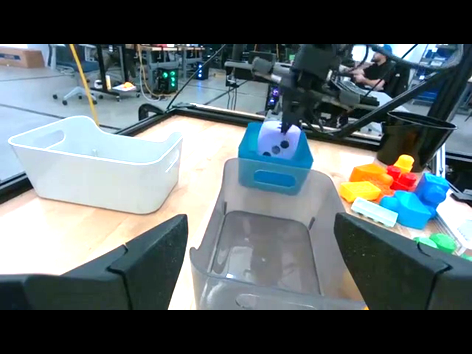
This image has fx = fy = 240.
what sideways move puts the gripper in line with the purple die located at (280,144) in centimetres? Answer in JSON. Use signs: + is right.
{"right_cm": 6.4}
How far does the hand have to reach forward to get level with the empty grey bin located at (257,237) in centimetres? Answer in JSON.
{"value_cm": 17.1}
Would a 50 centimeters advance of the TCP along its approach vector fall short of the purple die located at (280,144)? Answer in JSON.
{"value": false}
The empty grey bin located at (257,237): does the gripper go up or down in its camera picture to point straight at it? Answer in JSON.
{"value": "down"}
